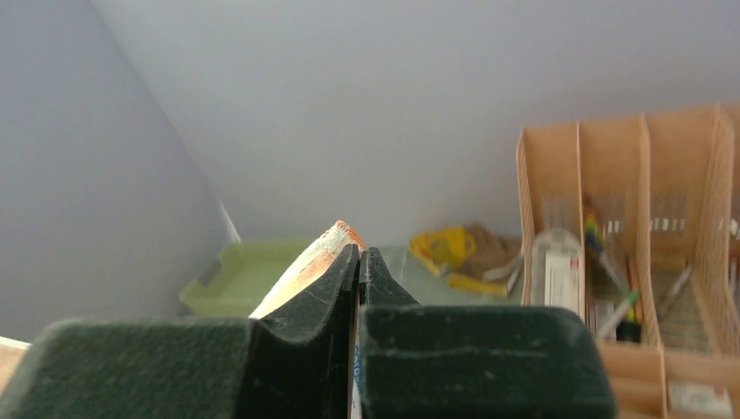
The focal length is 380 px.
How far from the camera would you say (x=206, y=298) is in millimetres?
931

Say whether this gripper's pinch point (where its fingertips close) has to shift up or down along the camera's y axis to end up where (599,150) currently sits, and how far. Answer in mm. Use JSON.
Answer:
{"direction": "up", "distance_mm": 105}

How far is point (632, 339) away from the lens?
532 millimetres

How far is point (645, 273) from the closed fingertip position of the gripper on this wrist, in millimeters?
554

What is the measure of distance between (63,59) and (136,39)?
0.497 feet

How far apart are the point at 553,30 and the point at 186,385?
26.70 inches

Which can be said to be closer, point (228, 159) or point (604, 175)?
point (604, 175)

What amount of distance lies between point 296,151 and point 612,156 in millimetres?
625

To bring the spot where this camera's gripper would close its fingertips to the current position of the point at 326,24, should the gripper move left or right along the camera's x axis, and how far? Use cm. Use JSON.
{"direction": "left", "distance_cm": 8.5}

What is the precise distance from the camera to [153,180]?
0.909 meters

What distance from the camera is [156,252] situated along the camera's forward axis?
90.9 cm

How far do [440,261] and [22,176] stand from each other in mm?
802

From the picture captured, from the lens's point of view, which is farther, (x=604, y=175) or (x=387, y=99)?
(x=387, y=99)

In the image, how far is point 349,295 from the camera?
97mm

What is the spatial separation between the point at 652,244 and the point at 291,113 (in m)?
0.723

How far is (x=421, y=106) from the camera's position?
71.5 cm

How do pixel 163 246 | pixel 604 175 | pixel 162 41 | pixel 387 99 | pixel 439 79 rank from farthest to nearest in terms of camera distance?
pixel 163 246
pixel 162 41
pixel 387 99
pixel 439 79
pixel 604 175

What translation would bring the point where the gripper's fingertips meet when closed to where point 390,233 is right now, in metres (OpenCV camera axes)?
(0.038, 0.044, 0.769)

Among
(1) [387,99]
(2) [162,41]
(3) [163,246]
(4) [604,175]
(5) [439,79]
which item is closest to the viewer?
(4) [604,175]

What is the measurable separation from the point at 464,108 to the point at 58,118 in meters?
0.791

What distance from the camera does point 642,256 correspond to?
558mm

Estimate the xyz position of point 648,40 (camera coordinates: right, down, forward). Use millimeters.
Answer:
(394, -242, 542)

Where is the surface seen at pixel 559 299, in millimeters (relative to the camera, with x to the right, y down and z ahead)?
(277, 140, 571)

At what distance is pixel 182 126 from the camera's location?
94.7 cm

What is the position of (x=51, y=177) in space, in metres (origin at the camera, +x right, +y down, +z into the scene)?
(-0.631, -0.058, 0.725)

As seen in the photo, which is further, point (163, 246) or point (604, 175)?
point (163, 246)

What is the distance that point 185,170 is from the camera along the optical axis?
3.243 ft
